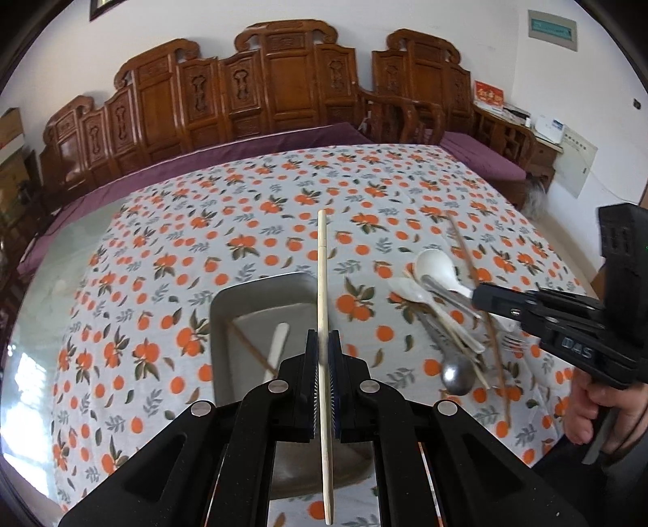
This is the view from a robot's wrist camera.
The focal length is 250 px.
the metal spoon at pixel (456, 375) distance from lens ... 233 mm
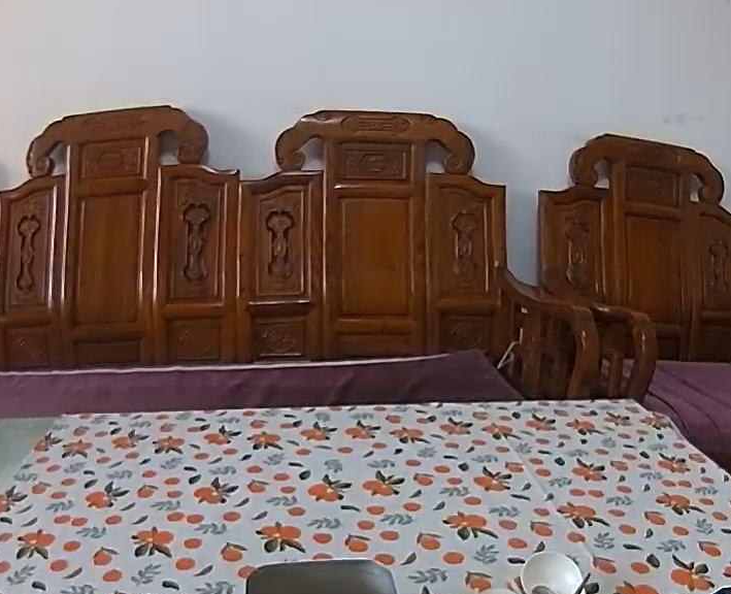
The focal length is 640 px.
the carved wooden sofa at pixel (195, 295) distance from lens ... 1628 mm
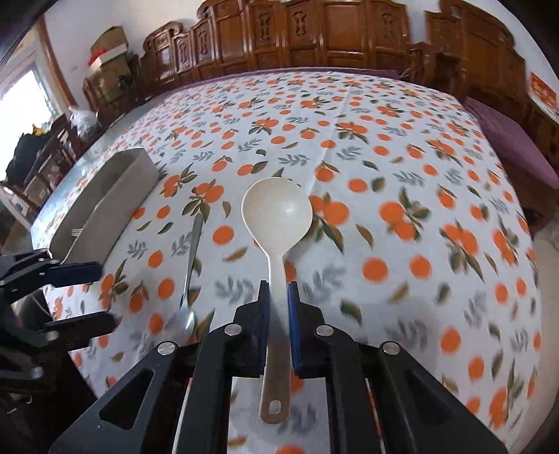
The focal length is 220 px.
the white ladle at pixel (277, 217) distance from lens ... 167 mm
